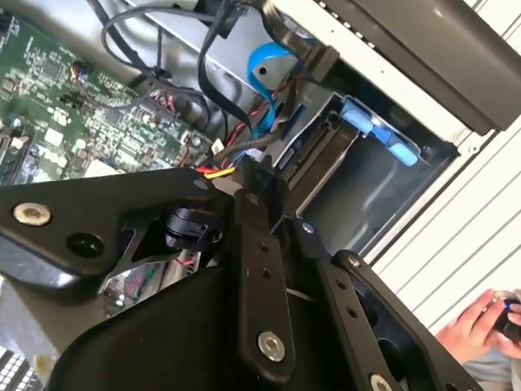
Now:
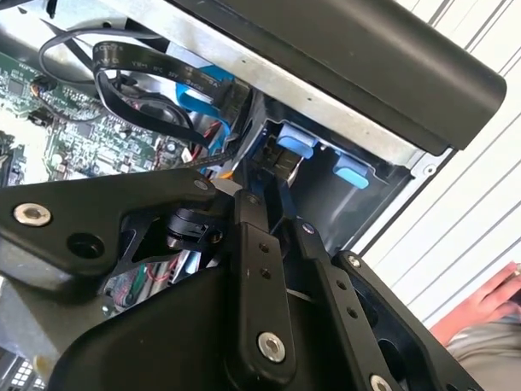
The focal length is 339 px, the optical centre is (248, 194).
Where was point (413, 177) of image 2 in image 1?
[459, 155]
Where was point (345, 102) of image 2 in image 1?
[411, 77]
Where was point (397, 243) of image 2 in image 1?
[397, 258]
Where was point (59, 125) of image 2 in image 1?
[87, 111]
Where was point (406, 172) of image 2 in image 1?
[453, 150]
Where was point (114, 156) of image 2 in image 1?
[137, 147]
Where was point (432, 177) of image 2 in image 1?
[474, 156]
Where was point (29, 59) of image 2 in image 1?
[70, 44]
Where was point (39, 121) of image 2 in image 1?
[70, 104]
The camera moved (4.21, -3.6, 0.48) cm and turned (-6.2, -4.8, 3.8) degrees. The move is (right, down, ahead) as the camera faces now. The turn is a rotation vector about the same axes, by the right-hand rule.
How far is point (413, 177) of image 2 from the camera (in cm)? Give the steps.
In image 1: (459, 155)
Lens distortion: small
Without the rotation = (459, 155) rotated by (6.2, 4.8, -3.8) degrees = (501, 98)
Disparity in x = 501 − 413 = 88 px
Pixels from centre = 501 − 248 = 253 px
Depth = (focal length × move right − pixels from centre × move ahead) ÷ disparity = (339 × 4.21 − 253 × 0.48) ÷ 88 = (1427.19 − 121.44) ÷ 88 = 1305.75 ÷ 88 = 14.8 cm
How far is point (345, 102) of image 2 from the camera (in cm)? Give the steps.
In image 1: (411, 77)
Lens distortion: small
Without the rotation = (411, 77) rotated by (6.2, 4.8, -3.8) degrees = (446, 15)
Disparity in x = 446 − 345 = 101 px
Pixels from centre = 446 − 248 = 198 px
Depth = (focal length × move right − pixels from centre × move ahead) ÷ disparity = (339 × 4.21 − 198 × 0.48) ÷ 101 = (1427.19 − 95.04) ÷ 101 = 1332.15 ÷ 101 = 13.2 cm
